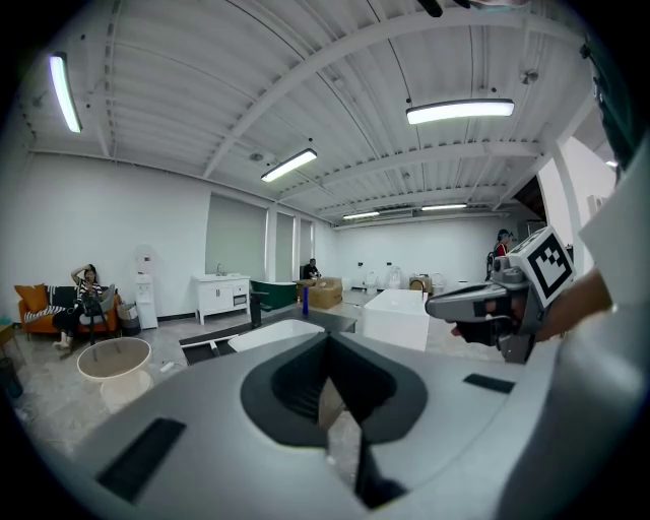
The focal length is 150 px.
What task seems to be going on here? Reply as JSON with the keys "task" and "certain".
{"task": "someone seems to be using hand-held grippers in a large room, but the exact job isn't clear", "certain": false}
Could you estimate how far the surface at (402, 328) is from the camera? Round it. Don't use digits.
Five feet.
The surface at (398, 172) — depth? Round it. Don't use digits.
Eight feet.
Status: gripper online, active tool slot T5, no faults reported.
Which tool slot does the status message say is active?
Tool slot T5
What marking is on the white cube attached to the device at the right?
A black and white square marker pattern
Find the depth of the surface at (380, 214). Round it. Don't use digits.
Sixteen feet.
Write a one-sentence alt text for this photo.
A wide-angle view from a gripper shows a large white room with bright ceiling lights, a person sitting on an orange sofa, and another gripper device at the right.
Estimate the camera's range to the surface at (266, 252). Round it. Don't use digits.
Twelve feet.
